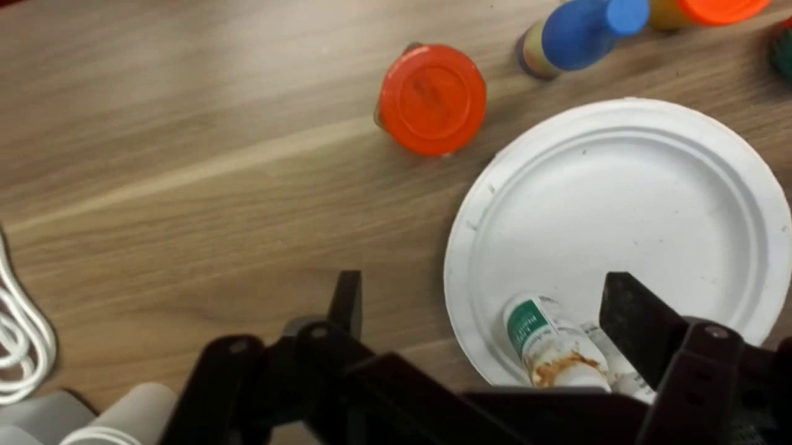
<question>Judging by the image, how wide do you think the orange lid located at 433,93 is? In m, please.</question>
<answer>0.043 m</answer>
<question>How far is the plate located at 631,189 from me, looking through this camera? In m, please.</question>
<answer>0.297 m</answer>
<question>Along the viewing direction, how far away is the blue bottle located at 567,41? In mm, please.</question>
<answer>208 mm</answer>
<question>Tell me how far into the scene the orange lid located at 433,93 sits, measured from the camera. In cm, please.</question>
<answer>18.4 cm</answer>
